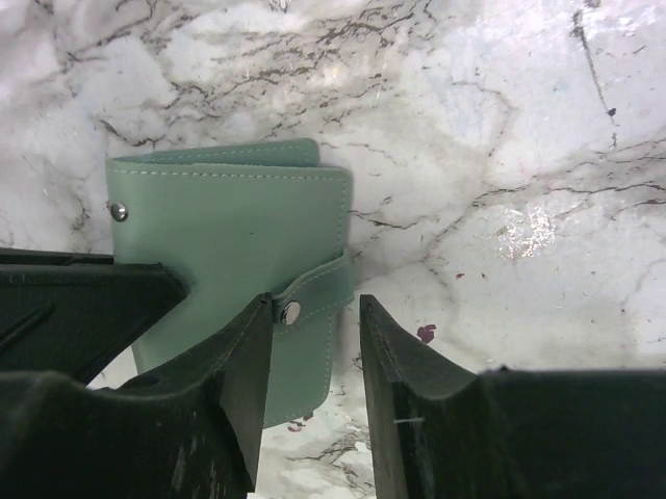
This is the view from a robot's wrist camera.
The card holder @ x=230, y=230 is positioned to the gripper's left.
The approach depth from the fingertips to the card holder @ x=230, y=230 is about 1.5 centimeters.
